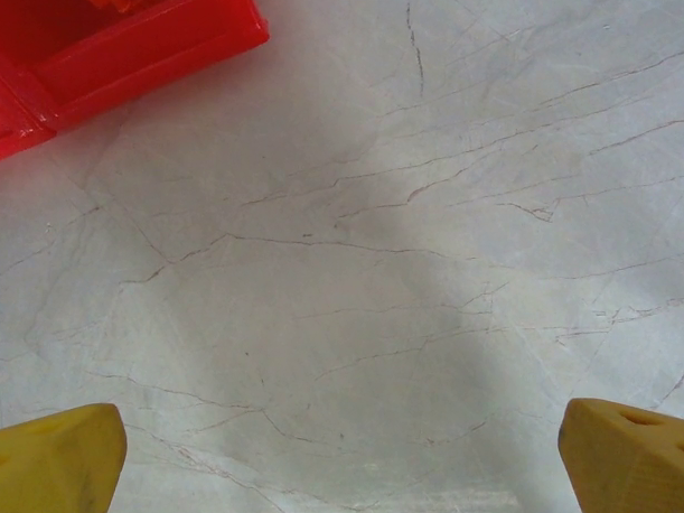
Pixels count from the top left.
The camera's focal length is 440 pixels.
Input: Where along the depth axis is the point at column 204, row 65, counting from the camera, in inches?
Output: 7.6 in
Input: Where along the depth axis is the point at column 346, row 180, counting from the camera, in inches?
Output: 8.0 in
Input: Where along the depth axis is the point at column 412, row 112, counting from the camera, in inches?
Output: 7.8 in
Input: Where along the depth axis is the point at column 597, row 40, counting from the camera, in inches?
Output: 7.1 in
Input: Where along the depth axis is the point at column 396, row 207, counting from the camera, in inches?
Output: 7.8 in
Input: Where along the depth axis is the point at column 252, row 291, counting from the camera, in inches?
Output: 8.4 in
